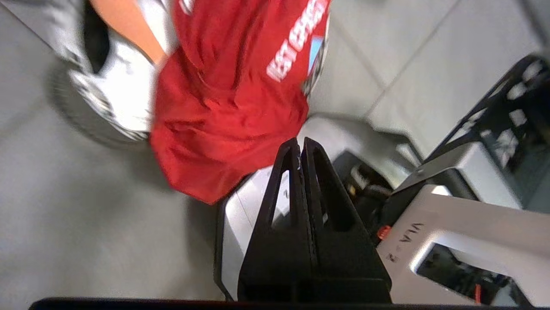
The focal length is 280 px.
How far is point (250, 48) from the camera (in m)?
0.35
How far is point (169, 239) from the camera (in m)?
0.66
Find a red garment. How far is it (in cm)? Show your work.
Position in the image: (232, 103)
Edge pixels: (158, 78), (307, 110)
Apparent span = √((307 - 158)² + (110 - 78)²) = 152 px
Actual span ≈ 20.2 cm
Depth = focal length · actual span / apparent span = 280 · 20.2 / 152 = 37.2 cm
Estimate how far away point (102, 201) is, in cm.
60.1
